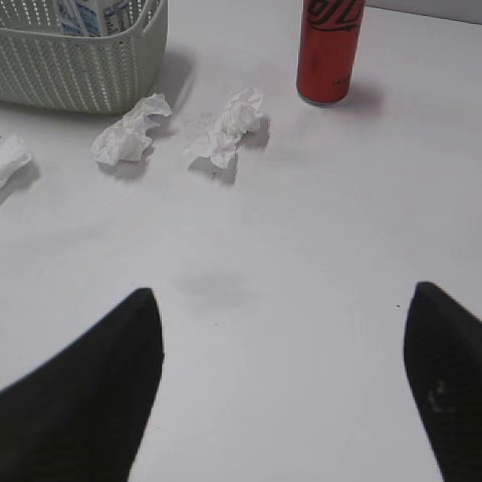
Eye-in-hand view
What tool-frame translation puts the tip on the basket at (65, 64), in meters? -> 0.176 left / 0.022 up / 0.331 forward
